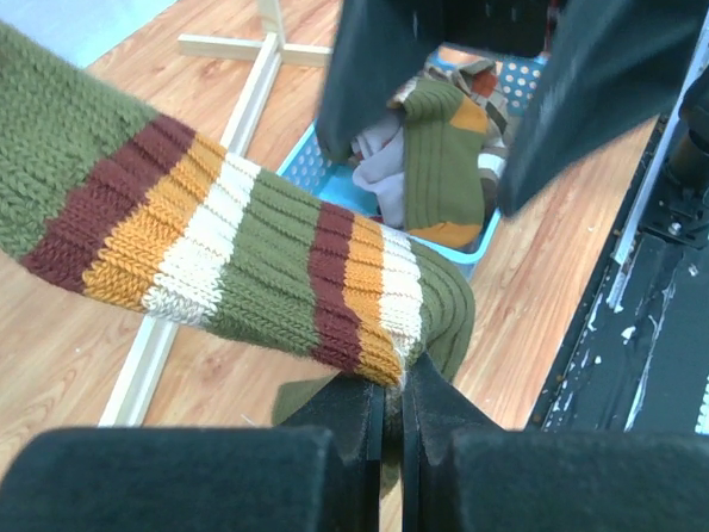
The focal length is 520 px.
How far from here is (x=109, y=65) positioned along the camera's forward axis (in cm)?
73.0

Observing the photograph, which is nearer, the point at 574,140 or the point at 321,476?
the point at 321,476

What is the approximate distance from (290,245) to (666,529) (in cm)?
10.0

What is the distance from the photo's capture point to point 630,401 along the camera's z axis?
43.7cm

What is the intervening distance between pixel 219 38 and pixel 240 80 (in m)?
0.07

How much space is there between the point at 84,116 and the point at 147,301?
3.7 cm

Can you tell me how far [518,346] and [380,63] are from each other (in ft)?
1.22

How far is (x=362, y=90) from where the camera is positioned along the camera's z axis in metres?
0.16

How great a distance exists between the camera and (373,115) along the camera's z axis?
0.17 metres

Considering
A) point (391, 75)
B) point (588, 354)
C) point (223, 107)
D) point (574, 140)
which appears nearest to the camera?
point (574, 140)

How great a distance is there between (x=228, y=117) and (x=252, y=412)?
0.38 m

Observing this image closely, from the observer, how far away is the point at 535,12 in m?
0.17

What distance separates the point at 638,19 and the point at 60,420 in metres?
0.52

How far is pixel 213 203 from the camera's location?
0.11 metres

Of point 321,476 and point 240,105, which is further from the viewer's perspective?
point 240,105

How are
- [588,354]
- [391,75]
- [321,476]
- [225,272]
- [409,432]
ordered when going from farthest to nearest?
[588,354], [391,75], [225,272], [409,432], [321,476]

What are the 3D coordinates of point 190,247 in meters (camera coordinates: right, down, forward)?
(-0.032, -0.004, 0.106)

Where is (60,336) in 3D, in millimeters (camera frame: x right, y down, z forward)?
(-280, 68, 513)

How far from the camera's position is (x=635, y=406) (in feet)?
1.42

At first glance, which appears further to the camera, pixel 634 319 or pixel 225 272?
pixel 634 319

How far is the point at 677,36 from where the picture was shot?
5.41 inches

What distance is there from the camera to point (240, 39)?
2.327ft

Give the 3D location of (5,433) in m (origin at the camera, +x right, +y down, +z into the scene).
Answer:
(-0.301, 0.145, 0.467)
